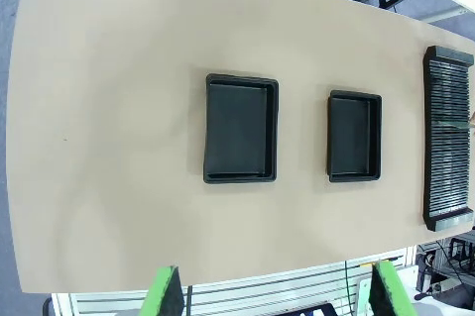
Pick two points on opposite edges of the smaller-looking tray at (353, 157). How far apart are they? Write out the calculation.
Actual span ~ 18.8 cm
Edges: (353, 181), (355, 93)
Apparent span = sqrt((355 - 353)**2 + (181 - 93)**2) = 88 px
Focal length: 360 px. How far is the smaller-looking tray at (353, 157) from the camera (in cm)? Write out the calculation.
Depth = focal length * actual span / apparent span = 360 * 18.8 / 88 = 76.9 cm
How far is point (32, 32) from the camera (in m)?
0.479
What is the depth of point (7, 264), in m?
1.153
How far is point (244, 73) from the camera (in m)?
0.654
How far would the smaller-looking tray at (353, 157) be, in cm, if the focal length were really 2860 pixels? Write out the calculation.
Depth = focal length * actual span / apparent span = 2860 * 18.8 / 88 = 611.0 cm
